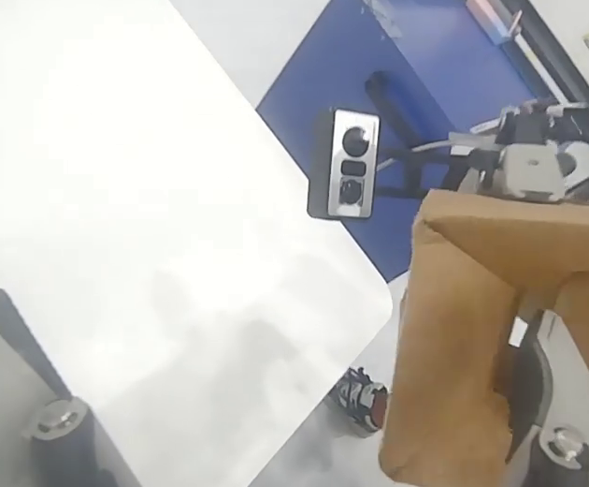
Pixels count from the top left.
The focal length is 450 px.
Question: Taking depth into account, what's the distance between the surface at (32, 285) and the surface at (223, 465)?
Answer: ~22.8 centimetres.

Question: What is the depth value of the surface at (223, 465)?
Answer: ~38.7 centimetres.

Question: how far away is the surface at (21, 190) from the camera in this shot
Answer: ~41.9 centimetres.

Question: Please tell me the depth of the surface at (246, 221) as seen from the camera.
Answer: ~54.5 centimetres.

Question: Identify the one closer to the camera: the surface at (32, 285) or the surface at (243, 342).
Answer: The surface at (32, 285).

Question: Looking at this photo, what's the depth of the surface at (41, 174)?
Answer: ~43.7 centimetres.

Question: Depth of the surface at (309, 398) from the viewer?
Answer: ~47.2 centimetres.

Question: how far away is the surface at (21, 190) from the surface at (243, 342)
Answer: ~25.0 centimetres.

